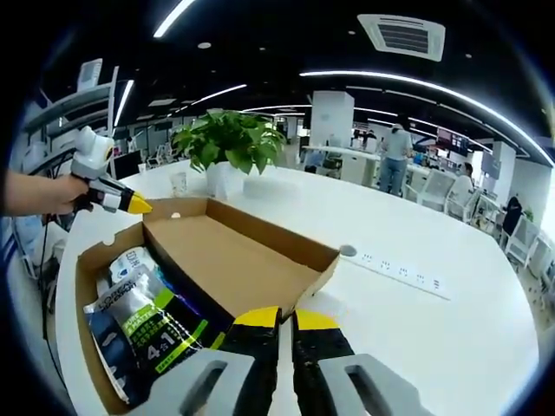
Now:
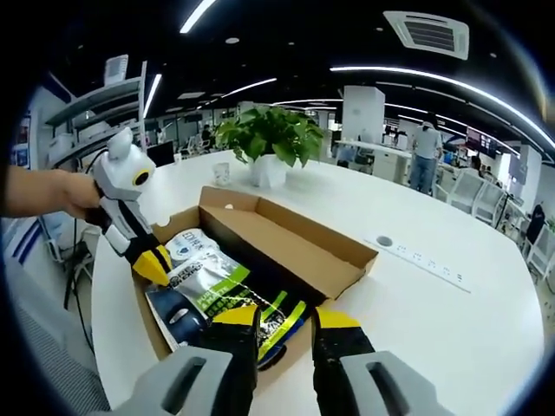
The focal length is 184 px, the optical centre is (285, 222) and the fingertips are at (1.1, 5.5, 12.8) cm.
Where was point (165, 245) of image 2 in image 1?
[109, 266]
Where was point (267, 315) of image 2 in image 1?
[187, 345]
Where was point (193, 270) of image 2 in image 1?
[124, 291]
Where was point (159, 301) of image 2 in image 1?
[95, 322]
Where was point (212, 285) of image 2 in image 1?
[139, 309]
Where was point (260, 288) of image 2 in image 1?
[182, 315]
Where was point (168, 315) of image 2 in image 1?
[101, 338]
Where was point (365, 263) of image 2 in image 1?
[326, 266]
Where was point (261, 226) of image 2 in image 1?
[208, 232]
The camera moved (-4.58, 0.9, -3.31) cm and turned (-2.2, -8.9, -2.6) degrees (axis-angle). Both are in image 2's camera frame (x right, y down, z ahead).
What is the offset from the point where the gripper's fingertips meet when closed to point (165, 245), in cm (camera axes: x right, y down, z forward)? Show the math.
Match in image 1: (109, 266)
Lens distortion: too large to triangulate
Depth by eye ≈ 25.8 cm
Right of the camera ≈ -20.1 cm
Down from the camera ≈ 3.8 cm
Offset = (right, down, depth) - fingertips = (-20.1, 3.8, 25.8) - (1.1, 5.5, 12.8) = (-21.2, -1.7, 13.0) cm
Would the fingertips close on that exact spot? no
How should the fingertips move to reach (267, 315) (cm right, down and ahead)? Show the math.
Match in image 1: (187, 345)
Lens distortion: too large to triangulate
Depth by eye ≈ 15.7 cm
Right of the camera ≈ -1.7 cm
Down from the camera ≈ 8.7 cm
Offset = (right, down, depth) - fingertips = (-1.7, 8.7, 15.7) - (1.1, 5.5, 12.8) = (-2.8, 3.2, 2.9) cm
Would the fingertips close on that exact spot? no
